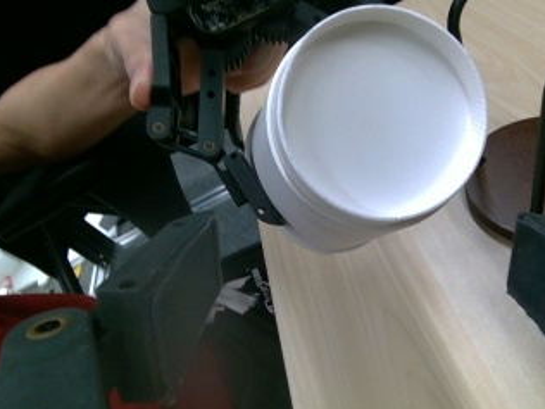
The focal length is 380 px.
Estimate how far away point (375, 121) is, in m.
0.105
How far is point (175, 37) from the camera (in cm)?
16.4
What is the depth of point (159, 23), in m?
0.158
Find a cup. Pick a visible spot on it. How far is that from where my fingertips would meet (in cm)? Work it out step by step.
Where the fingertips would meet: pixel (360, 228), depth ≈ 11.2 cm
Cup: pixel (368, 133), depth ≈ 10.5 cm
Forward = object depth − fingertip depth = 10.5 − 11.2 = -0.7 cm
Right of the fingertips ≈ 0.2 cm
Down from the fingertips ≈ -2.7 cm
Distance = √(forward² + right² + down²) = √((-0.7)² + 0.2² + (-2.7)²) = 2.8 cm
